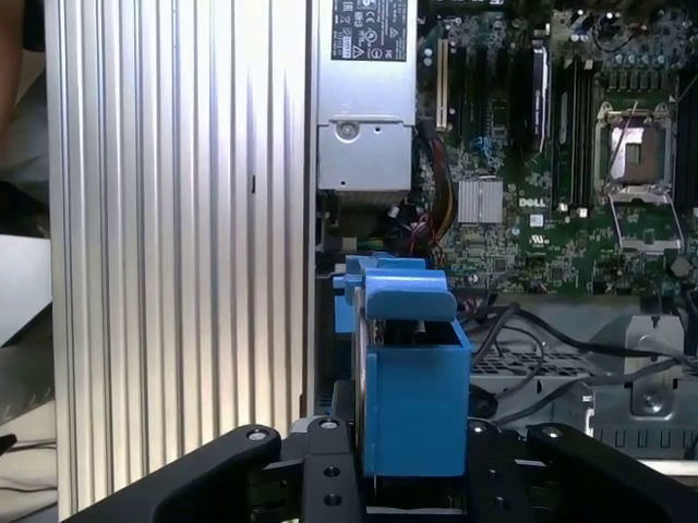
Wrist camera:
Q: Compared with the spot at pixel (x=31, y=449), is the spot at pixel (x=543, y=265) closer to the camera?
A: Yes.
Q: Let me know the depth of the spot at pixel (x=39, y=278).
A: Roughly 532mm from the viewpoint.
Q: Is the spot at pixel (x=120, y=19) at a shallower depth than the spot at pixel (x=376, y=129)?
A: No.
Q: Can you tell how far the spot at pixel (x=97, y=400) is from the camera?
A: I'd say 443mm.
